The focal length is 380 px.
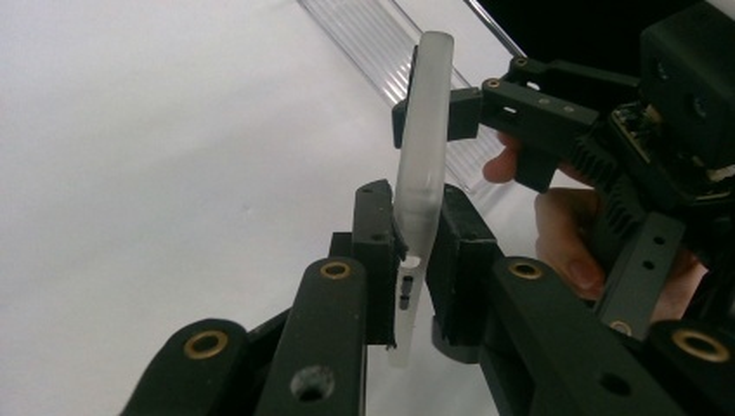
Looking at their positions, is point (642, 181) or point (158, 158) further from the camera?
point (158, 158)

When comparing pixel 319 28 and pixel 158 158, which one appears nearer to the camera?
pixel 158 158

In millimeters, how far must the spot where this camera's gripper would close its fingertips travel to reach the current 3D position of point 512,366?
51

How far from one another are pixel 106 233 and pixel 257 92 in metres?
0.14

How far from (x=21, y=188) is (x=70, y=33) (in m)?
0.11

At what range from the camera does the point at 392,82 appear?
355 millimetres

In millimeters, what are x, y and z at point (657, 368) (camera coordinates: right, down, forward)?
(45, 25, 58)

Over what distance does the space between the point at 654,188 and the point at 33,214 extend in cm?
28.2

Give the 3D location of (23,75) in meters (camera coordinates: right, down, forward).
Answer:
(-0.205, -0.079, 0.222)

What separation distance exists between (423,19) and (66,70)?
33.4 centimetres

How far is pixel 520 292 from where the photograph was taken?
2.58 inches

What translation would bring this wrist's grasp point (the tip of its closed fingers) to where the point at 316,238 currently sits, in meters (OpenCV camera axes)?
(-0.045, 0.013, 0.145)

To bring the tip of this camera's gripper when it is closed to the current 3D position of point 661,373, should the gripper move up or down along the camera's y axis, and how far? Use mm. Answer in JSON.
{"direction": "down", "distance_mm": 18}

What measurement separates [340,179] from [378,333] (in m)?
0.21

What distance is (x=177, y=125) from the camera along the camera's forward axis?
0.820 feet

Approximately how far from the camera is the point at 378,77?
350 mm

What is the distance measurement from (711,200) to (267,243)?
215mm

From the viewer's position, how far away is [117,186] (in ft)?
0.72

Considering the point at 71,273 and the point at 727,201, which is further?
the point at 71,273

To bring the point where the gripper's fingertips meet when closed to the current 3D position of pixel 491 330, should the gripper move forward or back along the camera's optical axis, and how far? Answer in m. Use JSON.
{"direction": "back", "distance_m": 0.037}

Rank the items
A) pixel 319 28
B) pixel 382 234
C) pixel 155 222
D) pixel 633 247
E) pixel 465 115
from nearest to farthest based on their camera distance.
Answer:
pixel 382 234, pixel 633 247, pixel 465 115, pixel 155 222, pixel 319 28

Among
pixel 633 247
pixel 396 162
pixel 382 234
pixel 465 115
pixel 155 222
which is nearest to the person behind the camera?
pixel 382 234

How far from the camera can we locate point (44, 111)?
0.22 metres

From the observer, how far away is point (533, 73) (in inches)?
7.17

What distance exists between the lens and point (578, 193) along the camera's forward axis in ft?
0.62

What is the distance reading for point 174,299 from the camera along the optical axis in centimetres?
20.8

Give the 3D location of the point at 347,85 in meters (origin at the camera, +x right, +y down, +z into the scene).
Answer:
(-0.018, -0.107, 0.330)
